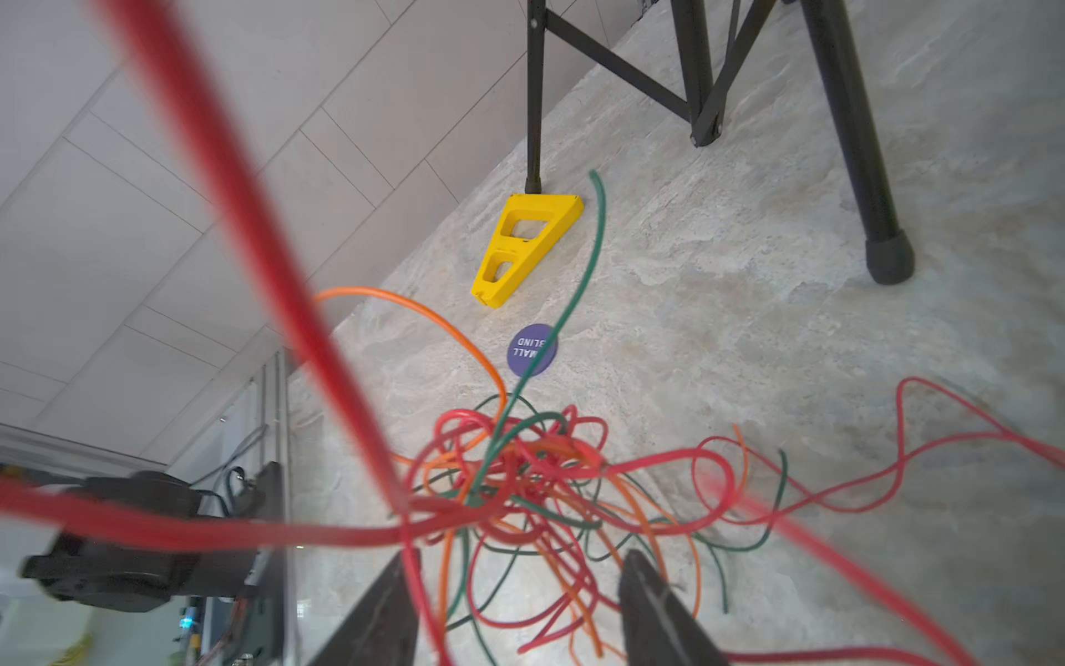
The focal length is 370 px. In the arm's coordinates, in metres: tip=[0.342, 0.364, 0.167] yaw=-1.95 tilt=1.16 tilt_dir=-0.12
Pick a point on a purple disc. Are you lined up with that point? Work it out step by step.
Purple disc: at (530, 338)
Where the gripper would land if it went straight down: (658, 607)
Error right in the image ≈ -0.071 m
Error up in the image ≈ 0.191 m
Image right, in the arm's axes = (cos(yaw), sin(yaw)) = (cos(-1.95), sin(-1.95)) = (-0.370, -0.929)
Image up, in the arm's axes = (-sin(yaw), cos(yaw)) = (0.929, -0.370)
Move = error right × image right + error up × image up = -0.071 × (-0.370, -0.929) + 0.191 × (0.929, -0.370) = (0.204, -0.005) m
Goal = tip + move = (0.342, 0.364) + (0.204, -0.005) = (0.546, 0.359) m
Length of the move = √(0.204² + (-0.005)²) = 0.204 m
Lined up (within 0.02 m)? 0.204 ≥ 0.02, so no
